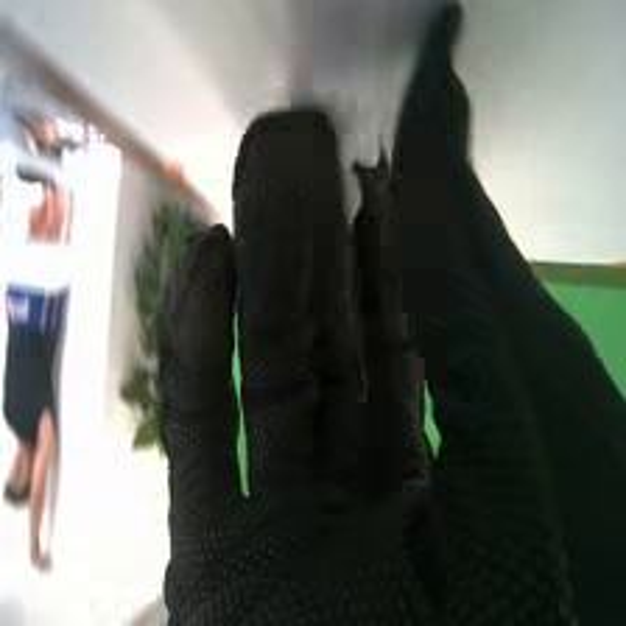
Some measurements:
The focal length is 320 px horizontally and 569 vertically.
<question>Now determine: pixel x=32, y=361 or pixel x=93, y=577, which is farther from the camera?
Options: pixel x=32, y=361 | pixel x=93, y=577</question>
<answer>pixel x=93, y=577</answer>
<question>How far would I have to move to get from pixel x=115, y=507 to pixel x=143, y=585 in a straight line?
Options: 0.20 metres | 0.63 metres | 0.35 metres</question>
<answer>0.63 metres</answer>
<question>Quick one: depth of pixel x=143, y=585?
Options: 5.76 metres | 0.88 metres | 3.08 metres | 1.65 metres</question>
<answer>3.08 metres</answer>
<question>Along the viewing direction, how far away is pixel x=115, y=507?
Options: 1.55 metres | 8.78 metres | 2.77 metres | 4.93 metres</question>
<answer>2.77 metres</answer>
